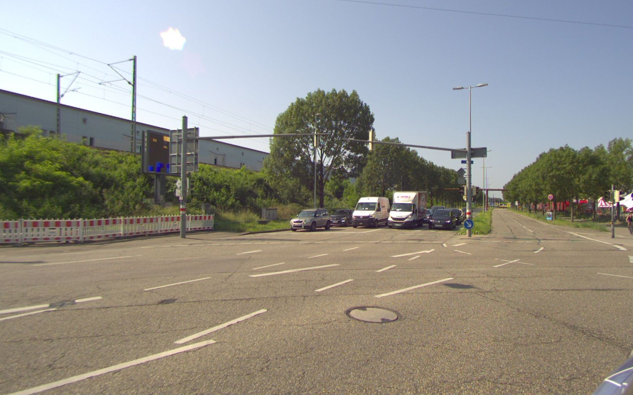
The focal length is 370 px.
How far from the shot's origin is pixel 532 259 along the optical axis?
38.1ft

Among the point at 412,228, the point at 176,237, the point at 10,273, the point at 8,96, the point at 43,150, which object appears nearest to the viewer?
the point at 10,273

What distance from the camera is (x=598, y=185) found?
36.9 meters

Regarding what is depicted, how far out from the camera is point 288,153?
34.4m

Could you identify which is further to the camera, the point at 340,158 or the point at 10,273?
the point at 340,158

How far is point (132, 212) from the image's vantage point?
72.0ft

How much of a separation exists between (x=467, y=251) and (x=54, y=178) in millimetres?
21722

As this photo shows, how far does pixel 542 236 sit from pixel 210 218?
2098 cm

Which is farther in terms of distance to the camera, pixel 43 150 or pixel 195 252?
pixel 43 150

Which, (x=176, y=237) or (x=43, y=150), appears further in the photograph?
(x=43, y=150)

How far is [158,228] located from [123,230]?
208cm

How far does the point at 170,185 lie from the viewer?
2819cm

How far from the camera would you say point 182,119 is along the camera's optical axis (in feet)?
65.2

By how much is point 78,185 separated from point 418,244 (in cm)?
1910

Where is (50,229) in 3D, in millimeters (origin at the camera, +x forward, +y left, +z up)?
(17918, 12833, -1478)

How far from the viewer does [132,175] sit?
87.8ft

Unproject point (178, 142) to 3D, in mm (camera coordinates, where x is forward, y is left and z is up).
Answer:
(20913, 7810, 2990)

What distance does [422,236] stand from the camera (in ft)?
69.6

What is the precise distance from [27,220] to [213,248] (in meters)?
8.62

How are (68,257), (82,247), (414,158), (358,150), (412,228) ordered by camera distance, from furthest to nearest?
(414,158) → (358,150) → (412,228) → (82,247) → (68,257)

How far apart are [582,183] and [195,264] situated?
137ft

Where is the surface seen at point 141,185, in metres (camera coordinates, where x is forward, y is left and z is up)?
(25.96, 12.29, 0.84)

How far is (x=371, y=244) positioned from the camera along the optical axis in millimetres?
16426
